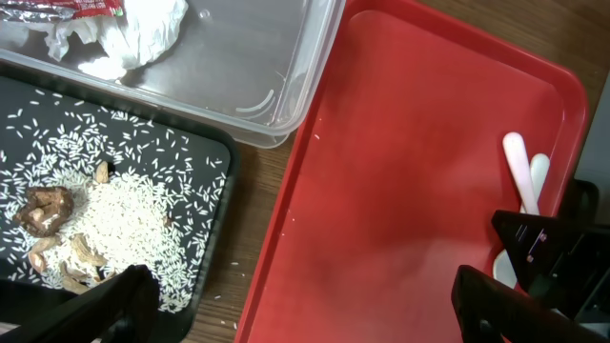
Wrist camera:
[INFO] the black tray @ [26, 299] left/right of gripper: left
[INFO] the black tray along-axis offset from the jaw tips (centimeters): 11.1
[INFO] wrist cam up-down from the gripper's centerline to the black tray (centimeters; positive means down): 13.6
